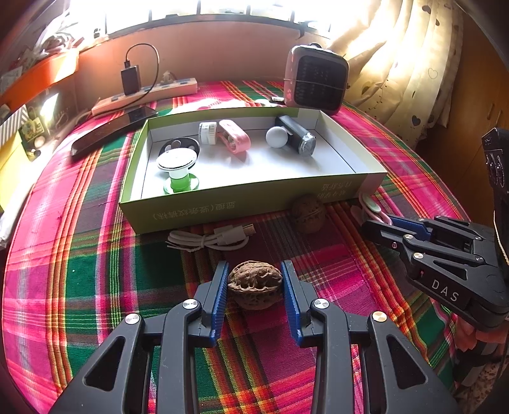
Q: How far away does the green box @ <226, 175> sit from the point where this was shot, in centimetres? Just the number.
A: 19
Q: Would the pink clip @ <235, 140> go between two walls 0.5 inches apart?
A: nope
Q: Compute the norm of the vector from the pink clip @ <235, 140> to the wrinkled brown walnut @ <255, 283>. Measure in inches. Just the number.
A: 6
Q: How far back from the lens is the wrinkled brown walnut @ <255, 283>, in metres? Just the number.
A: 0.10
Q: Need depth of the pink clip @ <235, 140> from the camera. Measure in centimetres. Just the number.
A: 20
